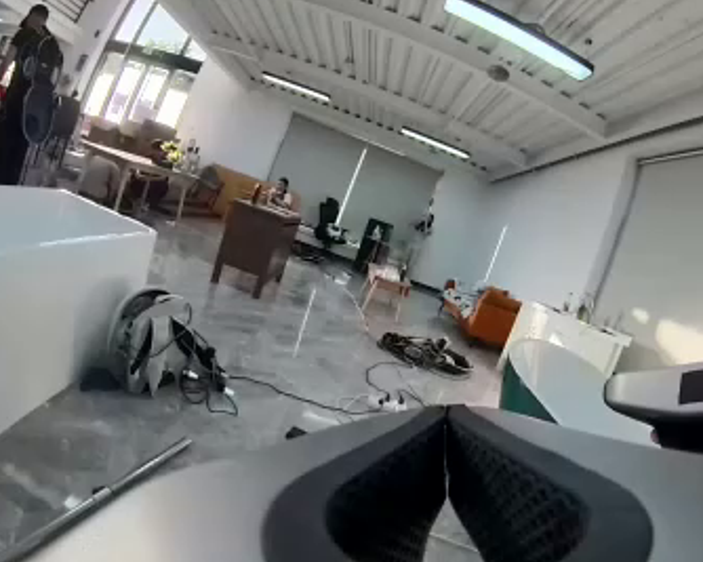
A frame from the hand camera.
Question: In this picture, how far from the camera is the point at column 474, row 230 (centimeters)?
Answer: ~501.1 centimeters

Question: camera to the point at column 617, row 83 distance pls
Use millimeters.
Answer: ~1792 millimeters

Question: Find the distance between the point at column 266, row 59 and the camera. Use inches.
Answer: ~172.0 inches

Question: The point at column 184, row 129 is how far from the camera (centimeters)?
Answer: ~522.4 centimeters

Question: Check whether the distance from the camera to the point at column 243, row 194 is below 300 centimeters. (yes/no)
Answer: no

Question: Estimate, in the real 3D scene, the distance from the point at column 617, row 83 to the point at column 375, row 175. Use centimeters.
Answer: ~377.9 centimeters

